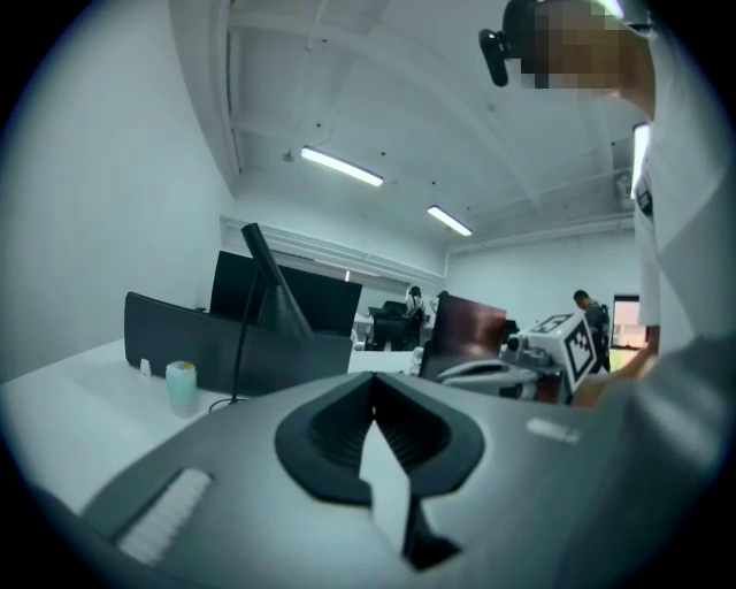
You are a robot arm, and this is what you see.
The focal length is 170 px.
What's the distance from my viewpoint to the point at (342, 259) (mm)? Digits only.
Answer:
3683
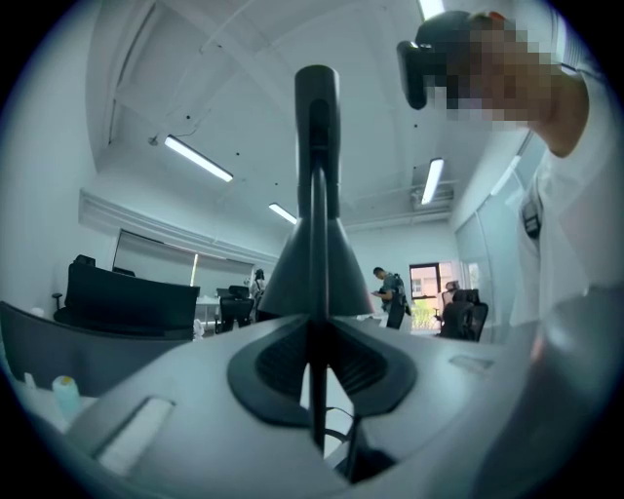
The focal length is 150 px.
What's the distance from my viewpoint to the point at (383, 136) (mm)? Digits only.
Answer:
2092
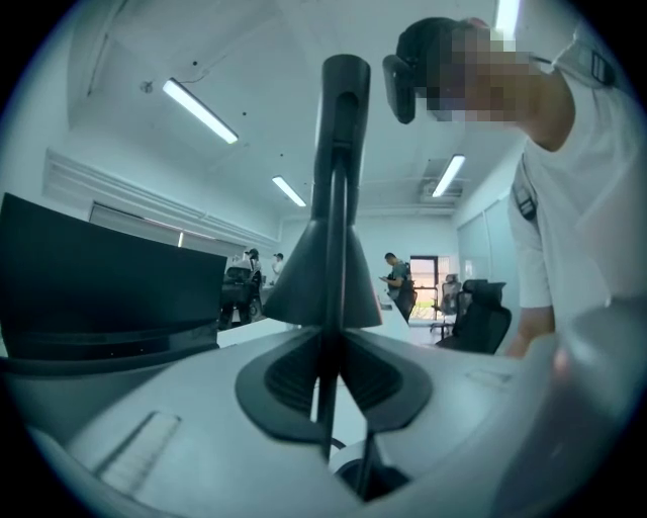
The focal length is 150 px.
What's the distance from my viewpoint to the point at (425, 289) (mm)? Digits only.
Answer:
3618
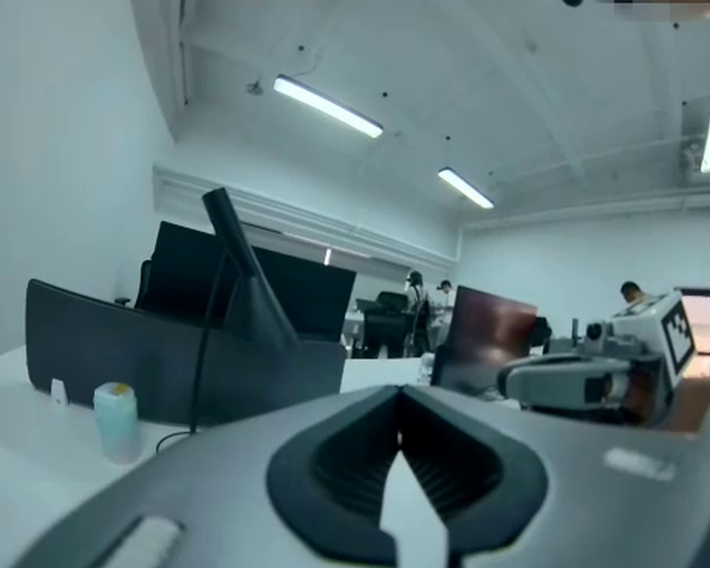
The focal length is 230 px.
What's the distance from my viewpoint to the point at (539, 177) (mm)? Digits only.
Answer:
2886
